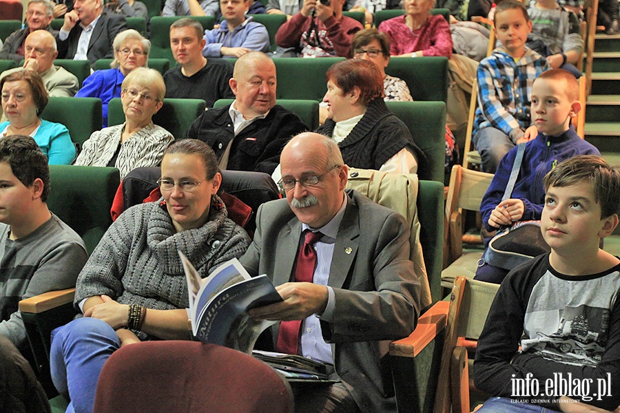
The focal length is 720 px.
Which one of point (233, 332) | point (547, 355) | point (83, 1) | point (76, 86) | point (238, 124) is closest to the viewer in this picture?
point (233, 332)

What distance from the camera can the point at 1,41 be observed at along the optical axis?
5223 mm

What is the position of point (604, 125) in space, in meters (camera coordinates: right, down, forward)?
(1.76, -0.48, 4.30)

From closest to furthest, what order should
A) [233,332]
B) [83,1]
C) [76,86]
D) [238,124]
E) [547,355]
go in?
[233,332] < [547,355] < [238,124] < [76,86] < [83,1]

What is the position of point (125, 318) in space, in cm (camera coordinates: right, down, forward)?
(-47, 29, 184)

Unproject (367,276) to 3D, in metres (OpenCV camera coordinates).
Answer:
(0.14, 0.17, 1.76)

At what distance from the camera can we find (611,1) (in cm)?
505

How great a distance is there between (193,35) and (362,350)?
2.57m

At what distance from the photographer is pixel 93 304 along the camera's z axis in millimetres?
1912

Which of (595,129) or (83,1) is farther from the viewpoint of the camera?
(83,1)

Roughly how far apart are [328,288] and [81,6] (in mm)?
4124

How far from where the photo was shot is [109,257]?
200 centimetres

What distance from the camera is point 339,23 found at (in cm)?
418

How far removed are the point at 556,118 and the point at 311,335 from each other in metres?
1.22

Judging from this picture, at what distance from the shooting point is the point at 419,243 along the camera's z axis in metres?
2.01

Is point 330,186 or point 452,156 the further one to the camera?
point 452,156

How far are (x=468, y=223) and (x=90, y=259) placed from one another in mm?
2128

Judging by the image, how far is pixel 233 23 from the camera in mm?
4539

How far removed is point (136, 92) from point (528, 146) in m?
1.60

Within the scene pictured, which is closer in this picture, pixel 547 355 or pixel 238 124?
pixel 547 355

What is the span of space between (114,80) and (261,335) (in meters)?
2.48

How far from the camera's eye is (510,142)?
3301 mm

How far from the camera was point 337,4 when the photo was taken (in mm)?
4094
